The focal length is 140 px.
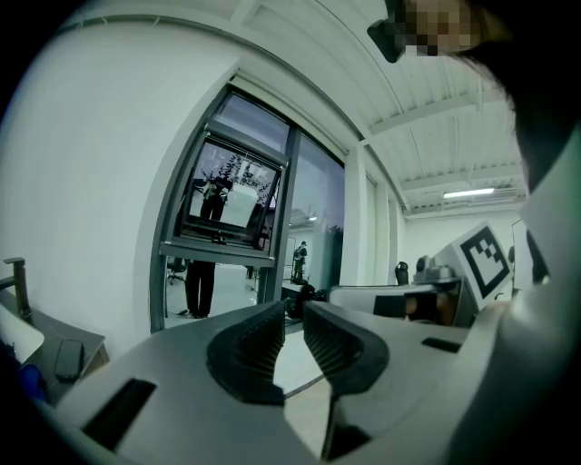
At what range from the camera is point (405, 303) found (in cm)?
9.2

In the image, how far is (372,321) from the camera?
0.198ft

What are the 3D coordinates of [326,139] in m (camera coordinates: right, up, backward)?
(0.399, 1.094, -1.389)

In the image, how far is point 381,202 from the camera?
213.1 centimetres

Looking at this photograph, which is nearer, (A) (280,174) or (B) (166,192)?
(B) (166,192)

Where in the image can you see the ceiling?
(436, 109)

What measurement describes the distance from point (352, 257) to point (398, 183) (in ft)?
6.961

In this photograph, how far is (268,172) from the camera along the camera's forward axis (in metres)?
1.030

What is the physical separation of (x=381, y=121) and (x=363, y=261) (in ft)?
5.917

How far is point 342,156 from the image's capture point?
1590 millimetres

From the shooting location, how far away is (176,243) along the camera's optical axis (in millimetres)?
626

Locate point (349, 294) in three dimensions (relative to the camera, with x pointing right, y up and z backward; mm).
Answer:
(59, -64, -129)

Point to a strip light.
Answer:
(467, 192)

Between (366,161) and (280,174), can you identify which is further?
(366,161)

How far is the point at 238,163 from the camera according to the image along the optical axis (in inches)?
34.90

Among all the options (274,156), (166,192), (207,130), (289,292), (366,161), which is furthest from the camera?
(366,161)

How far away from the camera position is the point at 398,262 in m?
2.383

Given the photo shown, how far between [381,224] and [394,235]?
0.756 meters

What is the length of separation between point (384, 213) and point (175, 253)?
2690mm
